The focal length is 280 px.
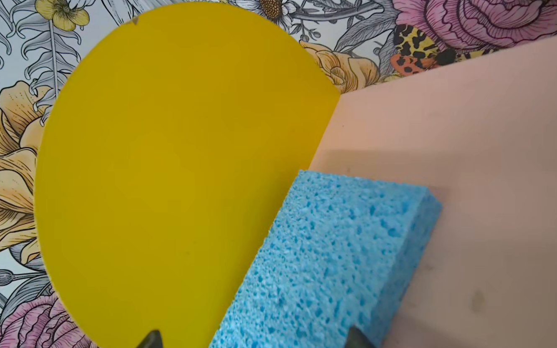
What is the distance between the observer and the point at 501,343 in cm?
8.9

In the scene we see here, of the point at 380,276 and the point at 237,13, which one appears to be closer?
the point at 380,276

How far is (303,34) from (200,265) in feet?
1.466

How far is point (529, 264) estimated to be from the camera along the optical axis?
9.5cm

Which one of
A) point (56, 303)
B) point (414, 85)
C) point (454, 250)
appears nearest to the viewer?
point (454, 250)

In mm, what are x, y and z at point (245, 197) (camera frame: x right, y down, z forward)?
(-20, 14, 163)

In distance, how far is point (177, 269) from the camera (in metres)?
0.139

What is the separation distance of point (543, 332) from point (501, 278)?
16 mm

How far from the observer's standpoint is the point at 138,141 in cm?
12.8

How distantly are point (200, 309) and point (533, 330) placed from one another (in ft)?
0.439

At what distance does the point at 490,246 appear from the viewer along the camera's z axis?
103mm

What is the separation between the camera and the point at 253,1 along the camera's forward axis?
47.7cm

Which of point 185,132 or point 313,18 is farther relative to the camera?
point 313,18

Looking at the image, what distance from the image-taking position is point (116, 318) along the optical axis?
12.3 centimetres

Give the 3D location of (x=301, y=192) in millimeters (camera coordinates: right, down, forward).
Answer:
(12, 10, 161)

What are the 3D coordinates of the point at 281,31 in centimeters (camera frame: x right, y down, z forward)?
(0.0, -8.2, 17.6)

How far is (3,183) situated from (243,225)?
450 mm

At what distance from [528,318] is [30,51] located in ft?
1.964

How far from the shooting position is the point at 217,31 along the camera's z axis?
151 mm

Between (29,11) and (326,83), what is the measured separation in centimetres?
49.8

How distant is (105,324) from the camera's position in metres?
0.120

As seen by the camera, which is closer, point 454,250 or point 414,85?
point 454,250

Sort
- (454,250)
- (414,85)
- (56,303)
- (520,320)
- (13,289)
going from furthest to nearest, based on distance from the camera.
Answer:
(56,303), (13,289), (414,85), (454,250), (520,320)
